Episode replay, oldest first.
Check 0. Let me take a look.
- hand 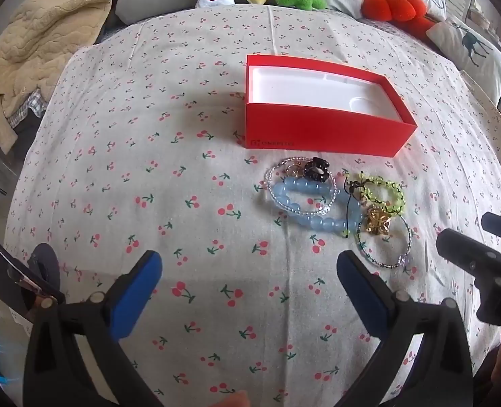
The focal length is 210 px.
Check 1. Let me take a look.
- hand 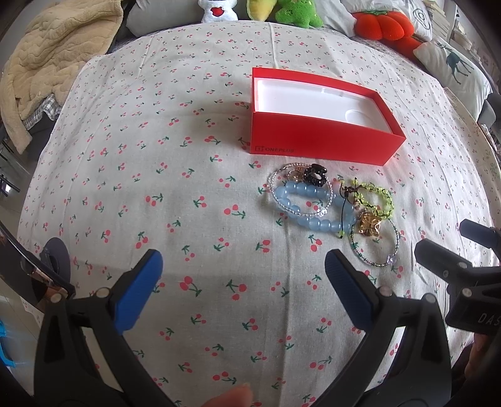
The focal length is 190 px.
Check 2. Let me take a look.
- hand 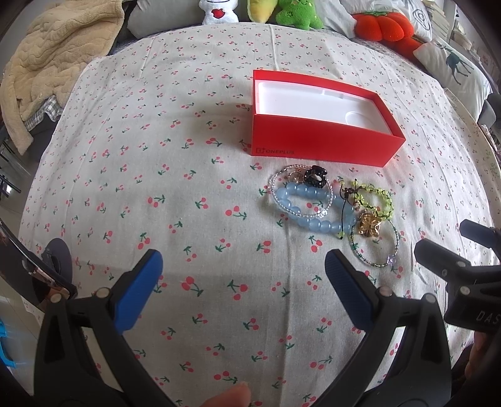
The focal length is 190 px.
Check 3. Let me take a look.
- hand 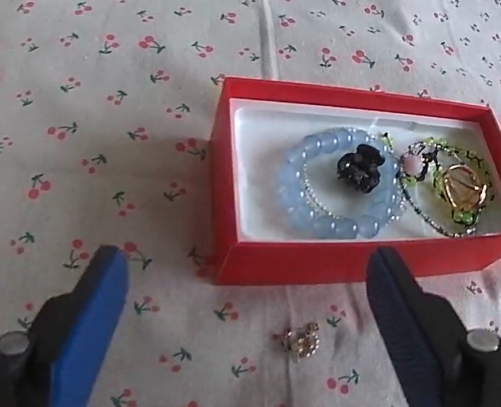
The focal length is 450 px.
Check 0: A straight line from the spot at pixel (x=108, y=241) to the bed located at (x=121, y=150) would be 104 mm long.
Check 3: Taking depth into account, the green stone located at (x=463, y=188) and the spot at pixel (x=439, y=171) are 19 mm apart.
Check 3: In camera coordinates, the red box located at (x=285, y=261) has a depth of 200 mm.
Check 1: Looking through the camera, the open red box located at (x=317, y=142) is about 177 mm away.
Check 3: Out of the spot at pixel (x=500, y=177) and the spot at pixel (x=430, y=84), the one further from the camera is the spot at pixel (x=430, y=84).
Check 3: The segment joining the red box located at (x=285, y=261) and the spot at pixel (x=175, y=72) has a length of 150 mm.
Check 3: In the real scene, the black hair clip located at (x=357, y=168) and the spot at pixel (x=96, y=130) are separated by 150 mm, point to point.
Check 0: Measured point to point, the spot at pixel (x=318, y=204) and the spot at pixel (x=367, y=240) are 57 mm apart.
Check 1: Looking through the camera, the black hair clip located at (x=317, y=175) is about 181 mm away.
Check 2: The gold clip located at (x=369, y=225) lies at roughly 161 mm from the camera.
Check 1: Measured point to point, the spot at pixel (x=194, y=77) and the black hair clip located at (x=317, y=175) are 249 mm apart.
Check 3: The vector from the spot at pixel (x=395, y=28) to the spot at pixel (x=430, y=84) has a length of 68 mm.
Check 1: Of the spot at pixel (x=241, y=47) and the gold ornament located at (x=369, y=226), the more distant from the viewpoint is the spot at pixel (x=241, y=47).
